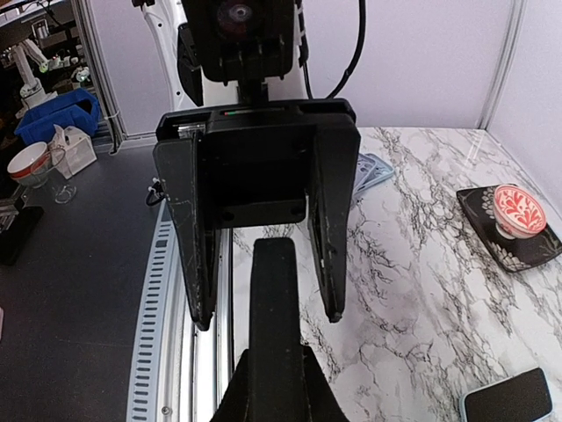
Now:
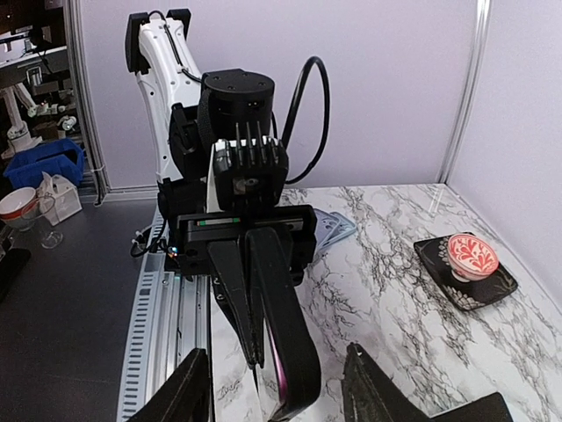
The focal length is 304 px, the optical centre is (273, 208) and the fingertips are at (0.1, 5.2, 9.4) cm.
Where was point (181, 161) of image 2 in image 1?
[190, 80]
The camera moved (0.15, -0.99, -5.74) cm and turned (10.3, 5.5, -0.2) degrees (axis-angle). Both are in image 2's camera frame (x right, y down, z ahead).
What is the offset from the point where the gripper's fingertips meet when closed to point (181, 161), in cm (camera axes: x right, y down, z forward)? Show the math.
Same point in image 1: (190, 80)
Lens distortion: large, but it mostly cancels out here
Without the rotation = (190, 80) rotated by (-10.3, -5.5, 0.2) degrees = (164, 137)
Parallax in y = 137 - 161 = -24 px
Pixels from centre = 137 - 208 = -71 px
Depth = (focal length × move down - pixels from centre × move ahead) / parallax = (304 × (-0.99) - (-71) × (-5.74)) / (-24) = (-300.96 - 407.54) / (-24) = -708.5 / (-24) = 29.5 cm
Right of the camera ≈ -9.3 cm
Down from the camera ≈ -4.8 cm
From the fingertips = (right, down, depth) - fingertips = (-9.3, -4.8, 29.5) - (0.1, 5.2, 9.4) = (-9.4, -10.0, 20.1) cm
Between the fingers? no
